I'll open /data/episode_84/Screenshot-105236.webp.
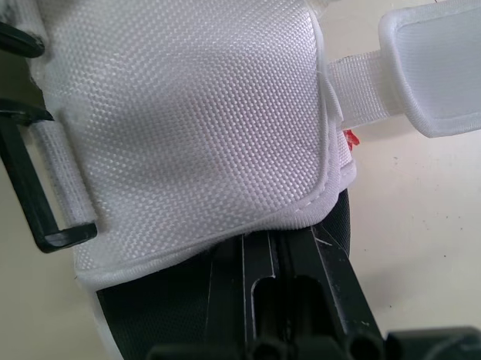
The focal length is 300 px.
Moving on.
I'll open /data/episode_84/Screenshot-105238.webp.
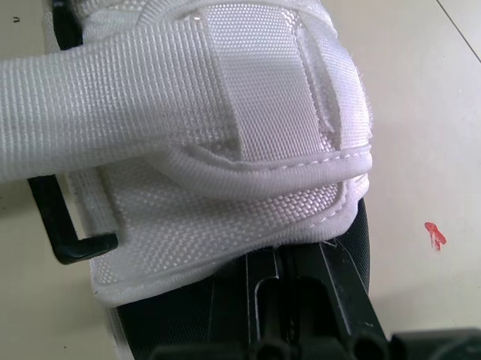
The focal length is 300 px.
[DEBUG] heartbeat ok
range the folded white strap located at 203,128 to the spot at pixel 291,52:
2.8 centimeters
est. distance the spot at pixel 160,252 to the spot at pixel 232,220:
1.7 centimeters
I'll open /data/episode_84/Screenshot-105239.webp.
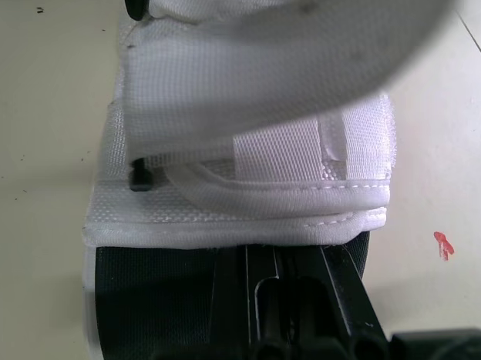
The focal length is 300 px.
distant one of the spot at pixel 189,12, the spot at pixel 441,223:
The spot at pixel 441,223
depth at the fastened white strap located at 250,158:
7.0 centimeters
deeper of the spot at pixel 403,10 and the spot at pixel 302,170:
The spot at pixel 403,10
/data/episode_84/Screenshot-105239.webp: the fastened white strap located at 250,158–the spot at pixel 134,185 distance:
3.0 centimeters
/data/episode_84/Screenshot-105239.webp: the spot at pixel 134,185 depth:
7.5 centimeters
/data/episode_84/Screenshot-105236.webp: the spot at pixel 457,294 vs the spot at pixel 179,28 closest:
The spot at pixel 179,28
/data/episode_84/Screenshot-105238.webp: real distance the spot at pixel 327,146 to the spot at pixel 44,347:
10.4 centimeters
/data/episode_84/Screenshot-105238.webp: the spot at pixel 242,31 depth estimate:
6.3 centimeters
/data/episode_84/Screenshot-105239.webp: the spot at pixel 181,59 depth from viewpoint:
7.3 centimeters
